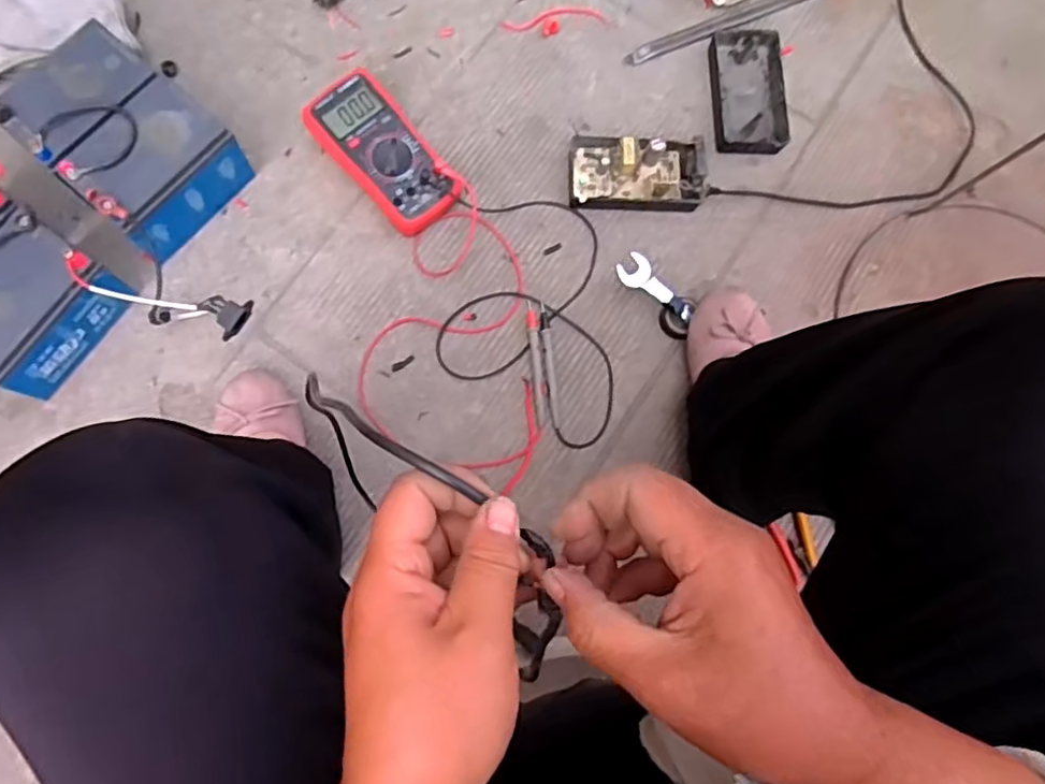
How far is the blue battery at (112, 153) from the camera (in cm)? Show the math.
Edge pixels: (45, 55), (209, 223)
Physical size ≈ 25.5 cm
Size in the image = √((209 - 45)² + (223 - 55)²) = 235 px
Focal length ≈ 670 px
Distance from the camera = focal length · physical size / size in the image = 670 · 25.5 / 235 = 72.7 cm
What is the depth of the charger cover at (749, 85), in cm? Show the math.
Edge pixels: (743, 29), (753, 155)
Physical size ≈ 15.2 cm
Size in the image = √((753 - 743)² + (155 - 29)²) = 126 px
Distance from the camera = focal length · physical size / size in the image = 670 · 15.2 / 126 = 80.8 cm
